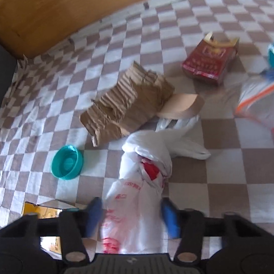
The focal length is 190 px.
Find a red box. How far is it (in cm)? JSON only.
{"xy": [210, 59], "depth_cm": 20.6}
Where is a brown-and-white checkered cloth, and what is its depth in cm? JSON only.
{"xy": [245, 188], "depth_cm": 15.7}
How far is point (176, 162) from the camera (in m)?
0.198
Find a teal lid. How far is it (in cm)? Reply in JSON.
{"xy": [67, 162], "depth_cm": 26.4}
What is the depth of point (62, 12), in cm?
38.7
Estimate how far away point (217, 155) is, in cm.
18.3
